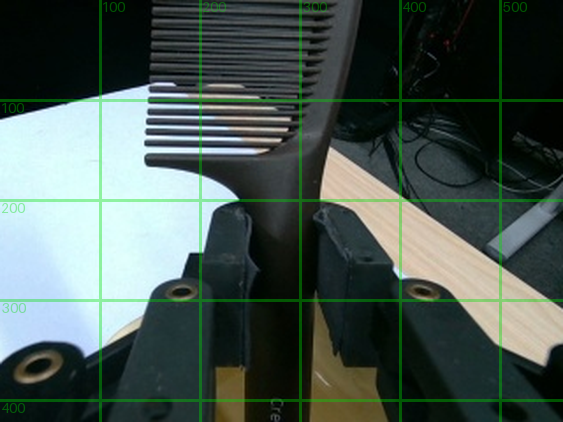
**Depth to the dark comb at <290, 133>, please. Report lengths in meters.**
about 0.095 meters

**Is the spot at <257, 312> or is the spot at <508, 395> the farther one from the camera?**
the spot at <257, 312>

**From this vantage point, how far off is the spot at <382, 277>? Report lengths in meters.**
about 0.076 meters

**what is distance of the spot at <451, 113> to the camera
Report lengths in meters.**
about 1.826 meters

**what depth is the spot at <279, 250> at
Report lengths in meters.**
about 0.096 meters

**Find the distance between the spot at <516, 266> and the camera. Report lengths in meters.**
about 1.238 meters

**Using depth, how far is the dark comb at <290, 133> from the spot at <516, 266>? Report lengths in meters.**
about 1.364 meters

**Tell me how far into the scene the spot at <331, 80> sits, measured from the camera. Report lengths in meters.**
about 0.095 meters

